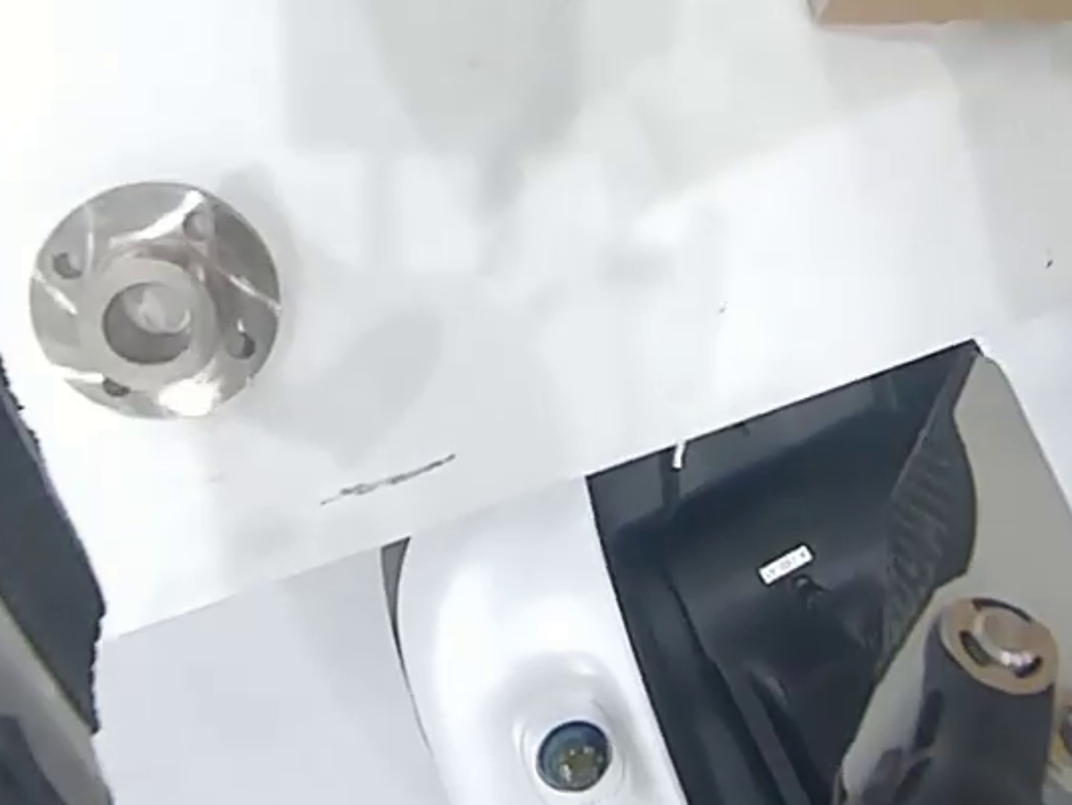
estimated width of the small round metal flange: 2.3 inches
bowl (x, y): No bowl in view
